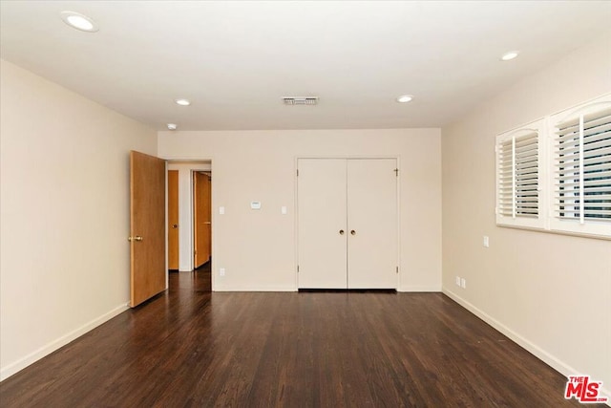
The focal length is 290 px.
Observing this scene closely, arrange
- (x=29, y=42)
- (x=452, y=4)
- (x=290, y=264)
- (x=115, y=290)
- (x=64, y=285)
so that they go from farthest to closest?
(x=290, y=264) → (x=115, y=290) → (x=64, y=285) → (x=29, y=42) → (x=452, y=4)

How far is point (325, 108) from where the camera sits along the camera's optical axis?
343cm

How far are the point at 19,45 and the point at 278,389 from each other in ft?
10.3

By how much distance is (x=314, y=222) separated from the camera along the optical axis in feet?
14.8

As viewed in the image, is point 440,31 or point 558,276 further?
point 558,276

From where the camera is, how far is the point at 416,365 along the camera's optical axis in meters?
2.42

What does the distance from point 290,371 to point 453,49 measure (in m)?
2.82

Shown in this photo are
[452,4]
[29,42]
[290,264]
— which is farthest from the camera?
[290,264]

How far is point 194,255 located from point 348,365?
443 centimetres

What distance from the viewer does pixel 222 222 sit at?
451cm

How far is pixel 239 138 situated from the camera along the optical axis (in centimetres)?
451

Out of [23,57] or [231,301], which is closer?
[23,57]

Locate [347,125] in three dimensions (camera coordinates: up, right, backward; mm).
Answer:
(1151, 610, -4207)

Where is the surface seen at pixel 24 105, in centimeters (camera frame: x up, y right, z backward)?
(84, -240, -245)

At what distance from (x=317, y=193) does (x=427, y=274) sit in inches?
83.7

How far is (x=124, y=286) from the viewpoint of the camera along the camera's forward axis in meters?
3.75

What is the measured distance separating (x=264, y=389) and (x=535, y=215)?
8.96 feet

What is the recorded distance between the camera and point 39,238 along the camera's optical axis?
2578mm

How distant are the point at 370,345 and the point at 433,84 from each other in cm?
260

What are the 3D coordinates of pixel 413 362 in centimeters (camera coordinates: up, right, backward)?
(-137, 93, -247)

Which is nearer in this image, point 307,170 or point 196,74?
point 196,74

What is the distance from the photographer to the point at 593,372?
2039 millimetres

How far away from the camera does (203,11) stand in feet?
5.62
